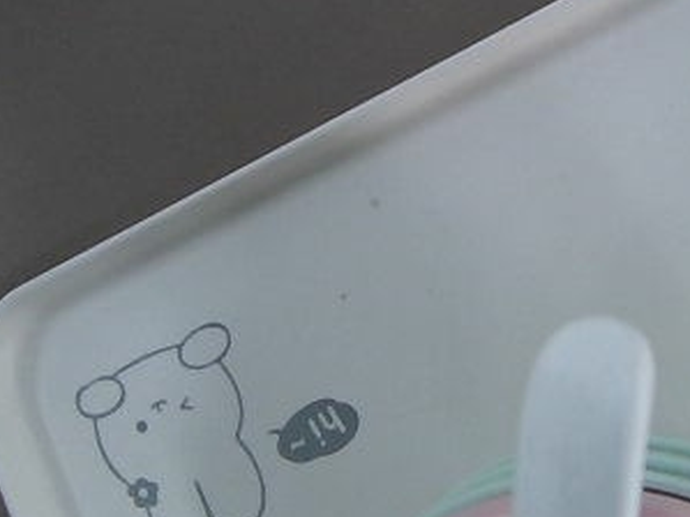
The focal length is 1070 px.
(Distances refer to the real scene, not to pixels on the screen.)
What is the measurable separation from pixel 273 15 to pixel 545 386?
0.656 ft

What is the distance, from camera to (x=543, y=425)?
0.15 metres

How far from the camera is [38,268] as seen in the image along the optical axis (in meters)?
0.36

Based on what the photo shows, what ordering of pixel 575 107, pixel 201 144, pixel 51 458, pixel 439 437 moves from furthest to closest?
pixel 51 458, pixel 201 144, pixel 439 437, pixel 575 107

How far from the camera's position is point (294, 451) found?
0.33 meters

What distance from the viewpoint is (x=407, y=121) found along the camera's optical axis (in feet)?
1.01

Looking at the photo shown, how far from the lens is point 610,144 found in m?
0.29

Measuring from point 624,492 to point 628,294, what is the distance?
14.8 centimetres

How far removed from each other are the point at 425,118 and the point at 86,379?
14.0 cm

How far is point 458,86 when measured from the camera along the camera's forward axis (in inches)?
11.86

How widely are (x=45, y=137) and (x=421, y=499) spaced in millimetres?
167

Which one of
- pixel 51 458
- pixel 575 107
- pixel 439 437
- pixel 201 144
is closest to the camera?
pixel 575 107

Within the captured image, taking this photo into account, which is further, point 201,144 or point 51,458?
point 51,458

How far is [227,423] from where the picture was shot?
339 millimetres

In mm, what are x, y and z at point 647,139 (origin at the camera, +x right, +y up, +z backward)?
(82, 32, -283)

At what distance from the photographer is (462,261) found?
306mm

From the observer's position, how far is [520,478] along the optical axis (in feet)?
0.50

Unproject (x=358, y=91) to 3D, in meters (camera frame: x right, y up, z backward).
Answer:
(0.004, 0.050, -0.315)

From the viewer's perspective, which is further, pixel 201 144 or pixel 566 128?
pixel 201 144

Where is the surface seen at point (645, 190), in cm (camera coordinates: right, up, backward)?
(8.2, 1.8, -28.5)

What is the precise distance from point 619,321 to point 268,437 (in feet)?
0.37

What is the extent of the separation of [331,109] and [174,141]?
0.176ft
